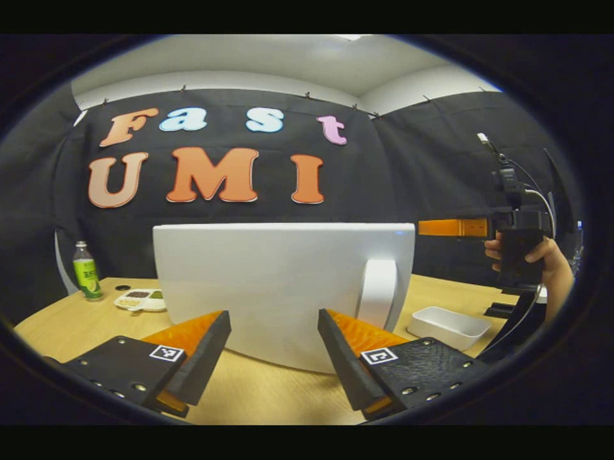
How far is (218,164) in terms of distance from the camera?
753mm

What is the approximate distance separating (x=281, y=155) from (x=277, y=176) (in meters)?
0.113

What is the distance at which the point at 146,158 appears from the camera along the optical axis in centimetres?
61.0

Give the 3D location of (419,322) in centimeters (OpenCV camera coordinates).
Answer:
(19.9, 17.3, 27.6)

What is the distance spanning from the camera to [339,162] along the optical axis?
87.9 centimetres

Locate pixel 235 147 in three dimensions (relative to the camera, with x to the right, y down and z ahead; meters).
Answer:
(-0.295, -0.413, 0.781)

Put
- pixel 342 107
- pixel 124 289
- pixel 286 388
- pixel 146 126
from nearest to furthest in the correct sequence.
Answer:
pixel 286 388
pixel 124 289
pixel 146 126
pixel 342 107

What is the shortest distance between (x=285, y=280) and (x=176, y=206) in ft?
2.332

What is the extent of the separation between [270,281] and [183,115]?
3.220ft

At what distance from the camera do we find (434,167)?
2.991 ft

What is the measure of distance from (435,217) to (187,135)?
1.246m

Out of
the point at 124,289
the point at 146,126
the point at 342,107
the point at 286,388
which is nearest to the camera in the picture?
the point at 286,388

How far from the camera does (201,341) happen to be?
0.084 metres

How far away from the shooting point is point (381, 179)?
913mm

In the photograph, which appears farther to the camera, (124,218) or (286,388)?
(124,218)

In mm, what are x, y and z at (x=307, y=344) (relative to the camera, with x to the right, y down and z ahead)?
(7, 144, 194)

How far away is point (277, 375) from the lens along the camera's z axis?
0.198m

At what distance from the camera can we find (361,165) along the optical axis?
0.896 meters

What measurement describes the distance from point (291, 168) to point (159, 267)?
2.303 ft

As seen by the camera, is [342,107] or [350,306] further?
[342,107]

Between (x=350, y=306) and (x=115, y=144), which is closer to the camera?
(x=350, y=306)

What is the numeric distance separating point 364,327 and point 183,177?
2.764ft

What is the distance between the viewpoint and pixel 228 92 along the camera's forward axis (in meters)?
0.791
